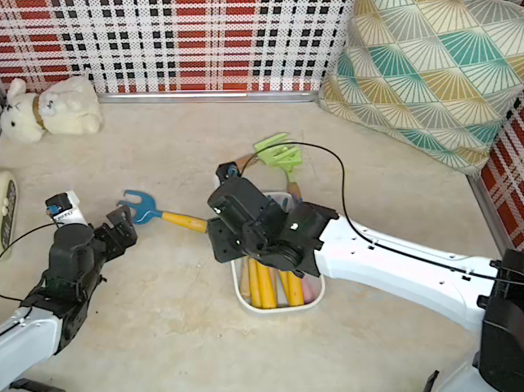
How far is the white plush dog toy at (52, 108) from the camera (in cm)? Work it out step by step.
Endpoints: (1, 110), (102, 107)
True size ≈ 23.2 cm
Apparent size = sqrt((102 - 1)^2 + (110 - 107)^2) = 101 px
Focal length ≈ 470 px
Distance = focal length * true size / apparent size = 470 * 23.2 / 101 = 108.0 cm
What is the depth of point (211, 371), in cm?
81.1
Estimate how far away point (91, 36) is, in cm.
115.2
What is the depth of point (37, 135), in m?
1.104
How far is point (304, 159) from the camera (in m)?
1.107
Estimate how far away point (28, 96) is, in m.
1.135
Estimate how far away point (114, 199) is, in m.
1.039
